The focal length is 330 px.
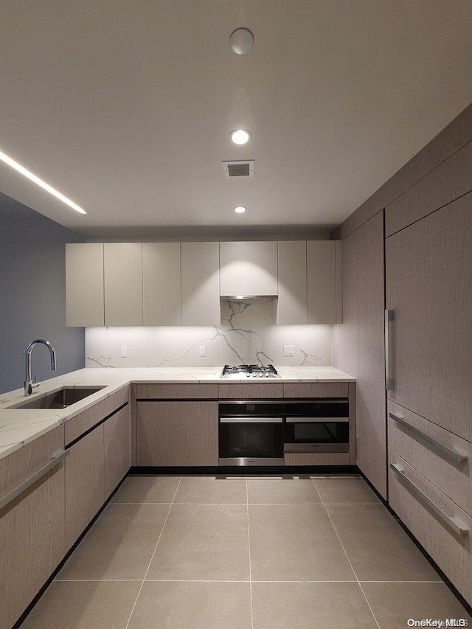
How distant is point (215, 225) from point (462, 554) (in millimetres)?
3160

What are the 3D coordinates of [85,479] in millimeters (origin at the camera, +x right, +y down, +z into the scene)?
(-1005, 1101, 2176)

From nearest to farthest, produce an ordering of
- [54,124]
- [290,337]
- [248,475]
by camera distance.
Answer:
[54,124], [248,475], [290,337]

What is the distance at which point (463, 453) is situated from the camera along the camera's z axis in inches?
64.1

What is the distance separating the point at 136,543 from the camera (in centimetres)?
213

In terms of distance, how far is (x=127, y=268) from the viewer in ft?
11.3

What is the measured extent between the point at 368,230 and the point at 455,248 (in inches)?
44.8

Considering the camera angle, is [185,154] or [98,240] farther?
[98,240]

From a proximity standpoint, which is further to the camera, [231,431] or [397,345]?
[231,431]

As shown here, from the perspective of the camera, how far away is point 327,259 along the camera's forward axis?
11.3ft

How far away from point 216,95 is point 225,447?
9.07 feet

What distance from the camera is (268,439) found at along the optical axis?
310cm

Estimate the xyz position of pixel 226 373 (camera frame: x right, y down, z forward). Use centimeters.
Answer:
(-9, 60, 333)

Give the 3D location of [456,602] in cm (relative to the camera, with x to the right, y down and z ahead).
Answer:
(114, 149, 169)

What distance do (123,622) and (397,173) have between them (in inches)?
120

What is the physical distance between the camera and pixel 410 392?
214 centimetres

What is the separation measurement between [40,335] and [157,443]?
1602 mm

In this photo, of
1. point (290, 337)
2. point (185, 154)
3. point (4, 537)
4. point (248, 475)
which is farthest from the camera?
point (290, 337)

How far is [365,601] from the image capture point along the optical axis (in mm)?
1695

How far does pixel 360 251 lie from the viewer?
296cm

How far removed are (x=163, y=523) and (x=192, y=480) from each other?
0.64 meters

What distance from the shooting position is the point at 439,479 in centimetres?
181
